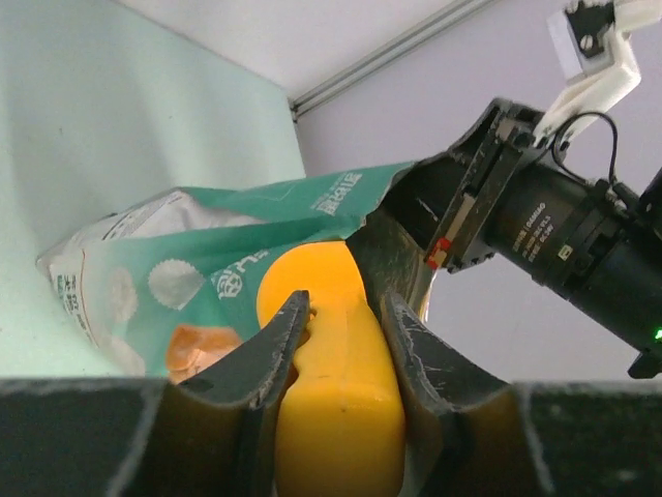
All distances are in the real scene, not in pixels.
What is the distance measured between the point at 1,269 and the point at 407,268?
38.8 centimetres

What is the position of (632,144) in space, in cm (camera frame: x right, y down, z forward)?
(47.5, -16.4, 67.2)

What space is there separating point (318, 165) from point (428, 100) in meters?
0.281

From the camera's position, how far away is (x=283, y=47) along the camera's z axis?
83.9cm

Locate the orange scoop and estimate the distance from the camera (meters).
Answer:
(337, 352), 0.096 meters

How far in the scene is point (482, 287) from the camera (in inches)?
31.10

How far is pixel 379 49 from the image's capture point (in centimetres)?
90.2

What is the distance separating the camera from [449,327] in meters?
0.821

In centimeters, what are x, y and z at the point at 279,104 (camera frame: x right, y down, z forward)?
(-10.6, -30.1, 93.5)

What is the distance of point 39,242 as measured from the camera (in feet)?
1.541

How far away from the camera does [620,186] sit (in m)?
0.213

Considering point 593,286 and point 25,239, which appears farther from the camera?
point 25,239

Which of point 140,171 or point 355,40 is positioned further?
point 355,40

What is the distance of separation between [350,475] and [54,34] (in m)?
0.668

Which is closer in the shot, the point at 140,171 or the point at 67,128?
the point at 67,128

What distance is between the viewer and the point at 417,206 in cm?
28.7

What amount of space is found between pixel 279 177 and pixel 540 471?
0.842 meters

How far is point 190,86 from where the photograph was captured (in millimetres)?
731
